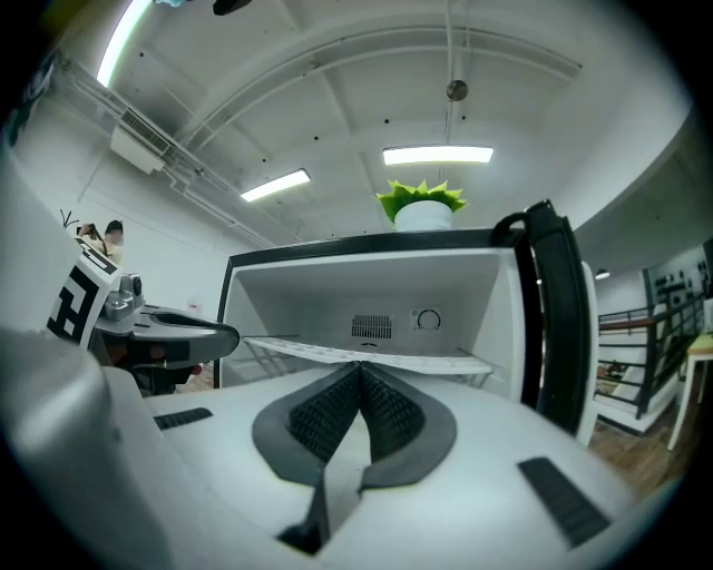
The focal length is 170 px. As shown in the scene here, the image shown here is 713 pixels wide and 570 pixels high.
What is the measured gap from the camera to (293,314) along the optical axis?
1.203 ft

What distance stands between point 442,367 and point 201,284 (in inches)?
151.82

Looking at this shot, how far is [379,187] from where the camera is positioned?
9.977 ft

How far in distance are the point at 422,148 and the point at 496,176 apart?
79.76 inches

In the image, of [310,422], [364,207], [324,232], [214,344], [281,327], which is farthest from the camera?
[324,232]

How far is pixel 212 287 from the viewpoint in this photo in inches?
107.44

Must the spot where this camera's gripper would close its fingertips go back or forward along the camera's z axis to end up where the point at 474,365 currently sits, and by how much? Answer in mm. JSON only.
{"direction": "forward", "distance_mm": 43}

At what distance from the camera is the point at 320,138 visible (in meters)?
2.045

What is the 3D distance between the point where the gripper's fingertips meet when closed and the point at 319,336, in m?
0.301

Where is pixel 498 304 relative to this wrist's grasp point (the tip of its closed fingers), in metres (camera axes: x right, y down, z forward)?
(0.145, -0.029, 0.029)

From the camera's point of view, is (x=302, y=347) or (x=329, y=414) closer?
(x=329, y=414)

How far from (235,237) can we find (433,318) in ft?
13.983

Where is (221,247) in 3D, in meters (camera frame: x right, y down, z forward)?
(-2.858, -0.687, 2.937)

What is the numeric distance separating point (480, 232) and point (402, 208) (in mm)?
154

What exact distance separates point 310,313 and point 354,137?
107.05 inches

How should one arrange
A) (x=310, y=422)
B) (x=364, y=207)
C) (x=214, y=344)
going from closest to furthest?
(x=310, y=422)
(x=214, y=344)
(x=364, y=207)

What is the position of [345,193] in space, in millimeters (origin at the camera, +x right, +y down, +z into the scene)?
(-238, -1806, 3248)

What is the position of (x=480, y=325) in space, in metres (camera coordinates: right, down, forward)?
(0.149, 0.055, 0.174)

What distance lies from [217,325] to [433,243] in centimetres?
23.4

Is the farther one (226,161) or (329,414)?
(226,161)

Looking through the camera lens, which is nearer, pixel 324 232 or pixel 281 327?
pixel 281 327

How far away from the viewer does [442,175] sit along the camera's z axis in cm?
247.7

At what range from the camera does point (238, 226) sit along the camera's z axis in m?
2.964

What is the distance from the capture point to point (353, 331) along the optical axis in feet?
1.190

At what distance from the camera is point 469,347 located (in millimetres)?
206

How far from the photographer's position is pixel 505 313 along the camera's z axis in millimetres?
124

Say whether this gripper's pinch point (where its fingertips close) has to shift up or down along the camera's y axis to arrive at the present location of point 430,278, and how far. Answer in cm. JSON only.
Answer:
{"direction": "up", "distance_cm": 5.5}
